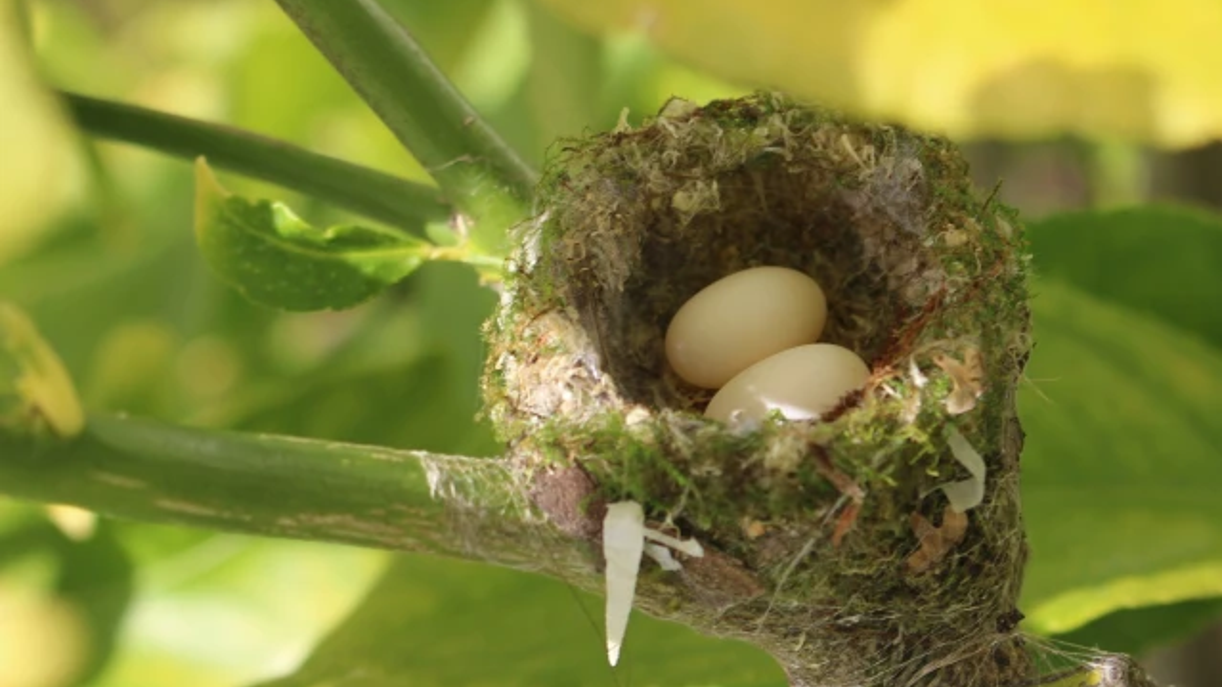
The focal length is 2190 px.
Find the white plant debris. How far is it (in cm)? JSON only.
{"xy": [620, 569], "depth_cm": 15.0}
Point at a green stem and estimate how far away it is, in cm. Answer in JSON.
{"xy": [264, 161], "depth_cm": 17.1}
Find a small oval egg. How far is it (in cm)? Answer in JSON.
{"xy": [792, 383], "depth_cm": 18.5}
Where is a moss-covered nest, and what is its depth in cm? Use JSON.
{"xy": [785, 487], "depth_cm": 15.4}
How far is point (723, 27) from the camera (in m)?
0.118
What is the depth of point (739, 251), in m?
0.226
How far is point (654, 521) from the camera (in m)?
0.152
